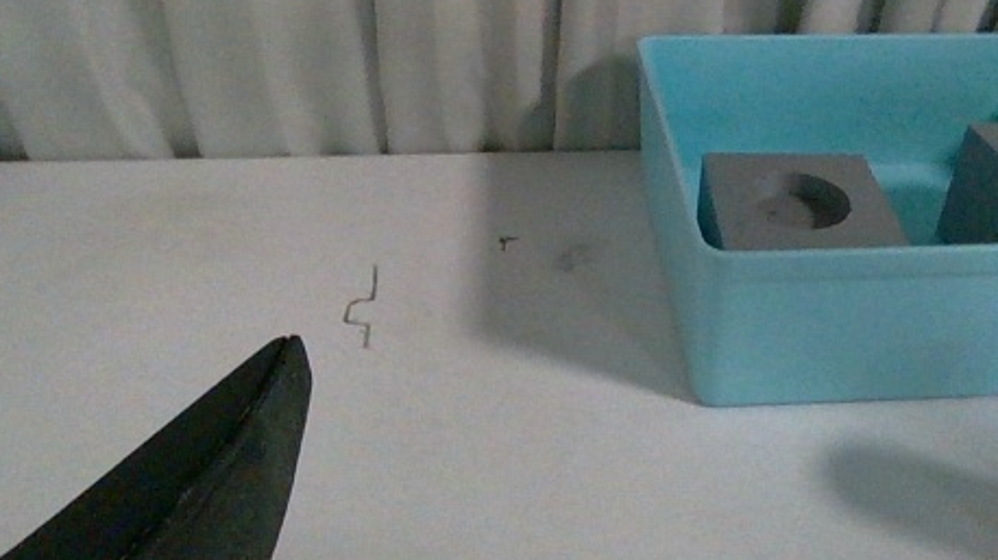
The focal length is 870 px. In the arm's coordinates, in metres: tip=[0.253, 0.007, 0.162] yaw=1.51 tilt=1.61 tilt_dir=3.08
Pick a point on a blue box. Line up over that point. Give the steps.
Blue box: pixel (931, 319)
Where the gripper would land: below the picture
Gap right in the picture ≈ 0.166 m
Gap up in the picture ≈ 0.240 m
Picture right, in the arm's axes = (cos(yaw), sin(yaw)) = (cos(1.51), sin(1.51)) = (0.061, 0.998)
Picture up, in the arm's axes = (-sin(yaw), cos(yaw)) = (-0.998, 0.061)
Move = gap right × picture right + gap up × picture up = 0.166 × (0.061, 0.998) + 0.240 × (-0.998, 0.061) = (-0.229, 0.180) m
Goal = tip + move = (0.253, 0.007) + (-0.229, 0.180) = (0.024, 0.187) m
Length of the move = √((-0.229)² + 0.180²) = 0.291 m
Lined up before moving (within 0.02 m)? 0.291 ≥ 0.02, so no
